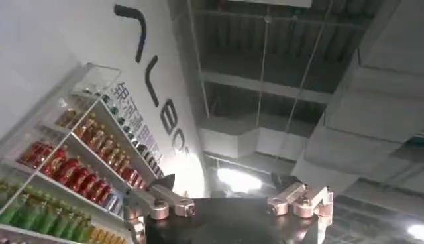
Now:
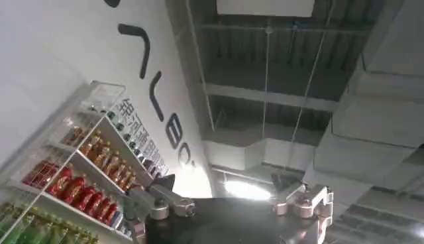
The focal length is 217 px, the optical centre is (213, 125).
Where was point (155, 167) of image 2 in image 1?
[149, 152]
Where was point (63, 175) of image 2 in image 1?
[58, 156]
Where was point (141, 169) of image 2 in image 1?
[135, 153]
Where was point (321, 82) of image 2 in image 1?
[317, 74]
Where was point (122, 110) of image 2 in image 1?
[117, 94]
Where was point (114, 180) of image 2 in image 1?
[108, 163]
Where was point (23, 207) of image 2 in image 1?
[18, 186]
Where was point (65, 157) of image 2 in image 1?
[60, 139]
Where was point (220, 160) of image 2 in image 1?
[213, 148]
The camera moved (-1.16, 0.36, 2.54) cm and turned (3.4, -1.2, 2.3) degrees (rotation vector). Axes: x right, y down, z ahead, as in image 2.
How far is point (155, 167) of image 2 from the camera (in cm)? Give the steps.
In image 1: (149, 152)
Lens distortion: small
Corrected for the turn = (149, 152) rotated by (-3.4, 1.2, -2.3) degrees = (155, 167)
Shift in x = 155 - 155 = 0 px, too small to triangulate
Estimated depth ≈ 254.7 cm
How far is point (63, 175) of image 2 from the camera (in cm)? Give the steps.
In image 1: (58, 156)
Lens distortion: small
Corrected for the turn = (58, 156) rotated by (-3.4, 1.2, -2.3) degrees = (65, 175)
Shift in x = 65 - 63 = 2 px, too small to triangulate
Estimated depth ≈ 144.4 cm
